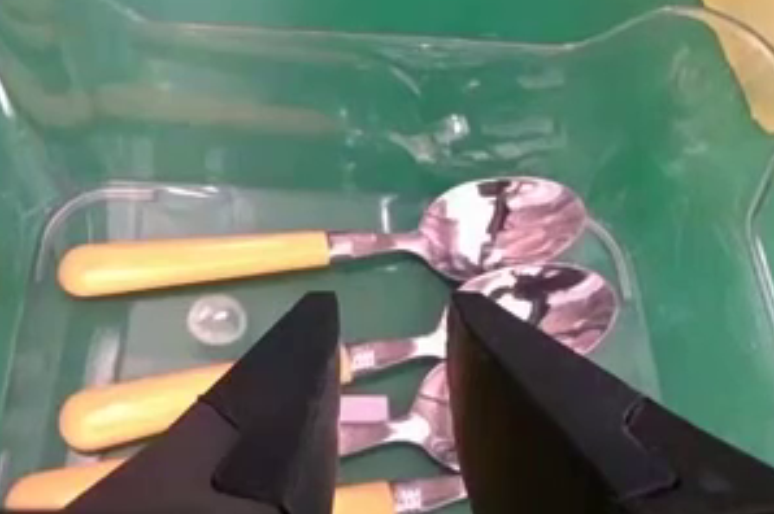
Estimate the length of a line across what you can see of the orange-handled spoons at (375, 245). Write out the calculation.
Actual span: about 18.8 cm
Edge pixels: (77, 295), (586, 211)
Span in the image = sqrt((586 - 77)^2 + (295 - 211)^2) = 516 px
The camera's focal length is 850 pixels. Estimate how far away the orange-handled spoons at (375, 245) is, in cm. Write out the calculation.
Distance = focal length * actual span / span in the image = 850 * 18.8 / 516 = 31.0 cm
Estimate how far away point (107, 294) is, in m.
0.306
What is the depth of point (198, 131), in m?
0.324
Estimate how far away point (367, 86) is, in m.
0.316
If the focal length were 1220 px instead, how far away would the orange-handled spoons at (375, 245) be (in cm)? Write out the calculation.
Distance = focal length * actual span / span in the image = 1220 * 18.8 / 516 = 44.4 cm
